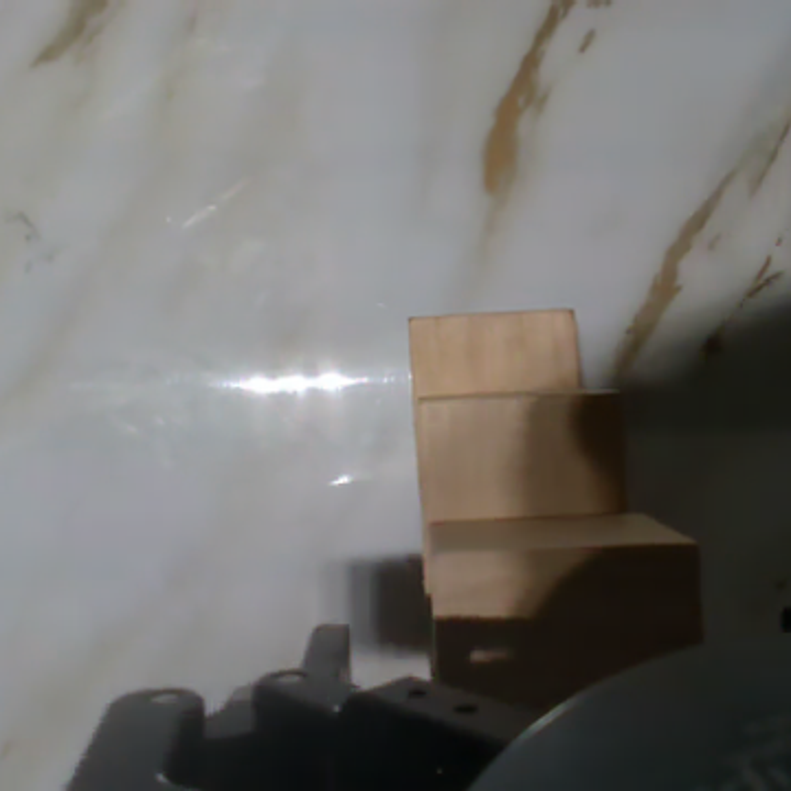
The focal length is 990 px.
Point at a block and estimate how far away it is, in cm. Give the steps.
Pixel: (508, 460)
Endpoints: (418, 461), (620, 450)
Apparent size = sqrt((620 - 418)^2 + (461 - 450)^2) = 202 px
Physical size: about 4.8 cm
Depth = focal length * physical size / apparent size = 990 * 4.8 / 202 = 23.5 cm
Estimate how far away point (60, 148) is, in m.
0.334
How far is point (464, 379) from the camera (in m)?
0.283
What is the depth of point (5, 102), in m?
0.335
